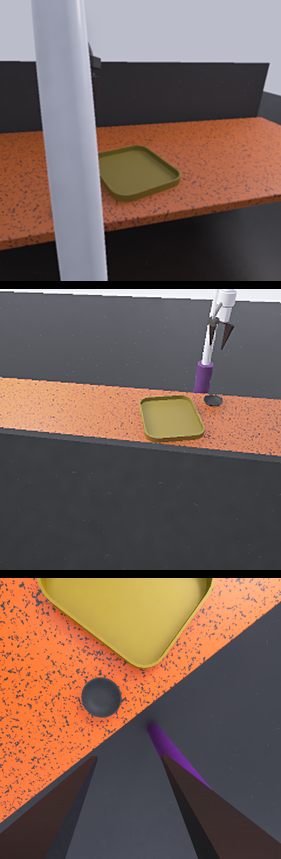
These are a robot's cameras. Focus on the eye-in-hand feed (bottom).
The distance from the camera to the bowl at 101,697 is 35 centimeters.
Relative to the camera, the surface at 201,743 sits at a depth of 115 centimeters.
Of the two, the surface at 279,682 and the tray at 130,611, the farther is the surface at 279,682.
The distance separating the bowl at 101,697 and the tray at 130,611 is roughly 19 centimeters.
The surface at 161,748 lies at roughly 69 centimeters from the camera.
